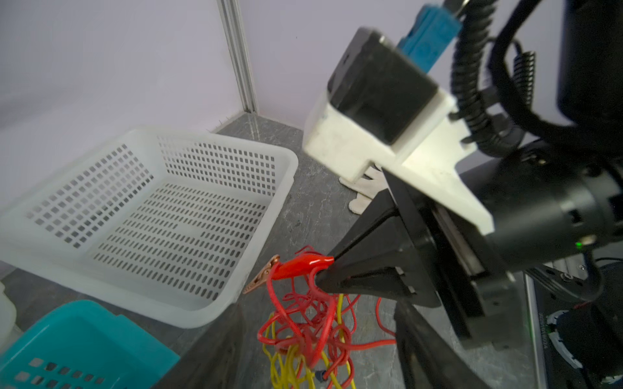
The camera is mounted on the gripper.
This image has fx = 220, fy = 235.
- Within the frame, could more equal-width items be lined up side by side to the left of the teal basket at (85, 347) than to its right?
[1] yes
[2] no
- 2
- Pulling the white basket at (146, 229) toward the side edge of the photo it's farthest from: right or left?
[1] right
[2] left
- 1
